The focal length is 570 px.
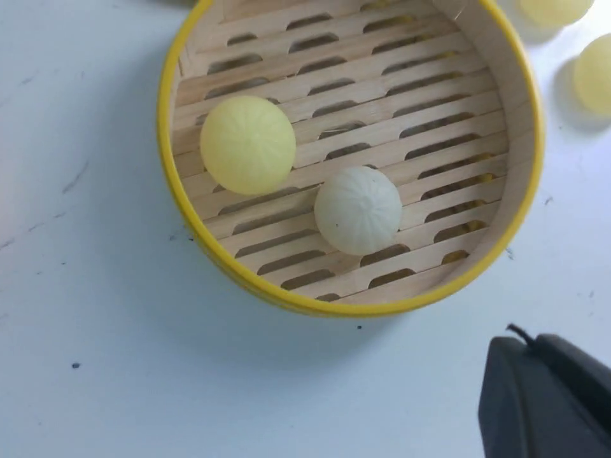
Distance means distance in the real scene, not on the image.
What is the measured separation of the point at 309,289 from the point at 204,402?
9.6 cm

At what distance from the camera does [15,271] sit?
0.35 meters

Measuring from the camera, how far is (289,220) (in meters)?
0.35

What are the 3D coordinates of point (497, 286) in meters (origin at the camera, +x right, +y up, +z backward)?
(0.131, -0.039, -0.394)

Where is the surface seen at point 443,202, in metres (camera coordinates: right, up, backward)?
(0.087, 0.017, -0.363)

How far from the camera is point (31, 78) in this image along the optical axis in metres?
0.37

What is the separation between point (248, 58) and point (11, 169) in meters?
0.16

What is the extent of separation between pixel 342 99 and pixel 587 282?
215 millimetres

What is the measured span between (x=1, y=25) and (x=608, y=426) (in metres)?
0.41

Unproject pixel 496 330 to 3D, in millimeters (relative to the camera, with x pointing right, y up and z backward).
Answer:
(129, -69, -389)

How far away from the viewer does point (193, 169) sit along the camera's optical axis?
33.6 centimetres

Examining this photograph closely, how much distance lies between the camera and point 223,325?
36.3 centimetres

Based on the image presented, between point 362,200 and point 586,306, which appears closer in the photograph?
point 362,200

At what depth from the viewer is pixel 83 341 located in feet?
1.15

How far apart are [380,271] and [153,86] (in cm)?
19.1

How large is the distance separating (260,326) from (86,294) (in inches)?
4.30

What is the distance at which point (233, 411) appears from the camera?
35.4 cm

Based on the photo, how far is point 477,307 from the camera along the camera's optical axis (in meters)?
0.39

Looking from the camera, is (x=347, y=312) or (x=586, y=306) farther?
(x=586, y=306)

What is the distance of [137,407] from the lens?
347mm
